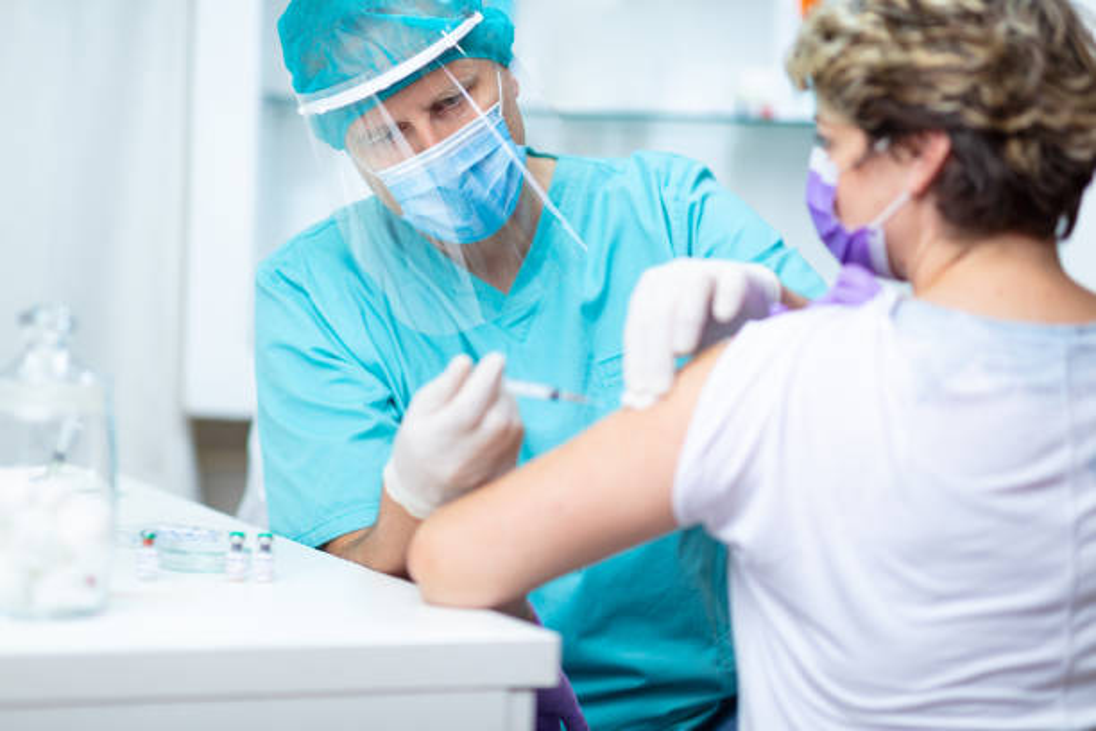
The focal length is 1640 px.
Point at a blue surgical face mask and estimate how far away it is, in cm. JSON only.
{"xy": [461, 181], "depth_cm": 151.5}
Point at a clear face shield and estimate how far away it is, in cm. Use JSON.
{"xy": [436, 187], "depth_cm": 151.1}
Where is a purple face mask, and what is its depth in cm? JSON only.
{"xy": [837, 232], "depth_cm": 128.7}
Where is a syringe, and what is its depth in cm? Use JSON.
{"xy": [541, 391], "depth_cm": 134.1}
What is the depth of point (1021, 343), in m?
1.162
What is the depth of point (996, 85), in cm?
117.0
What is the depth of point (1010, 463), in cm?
114.7
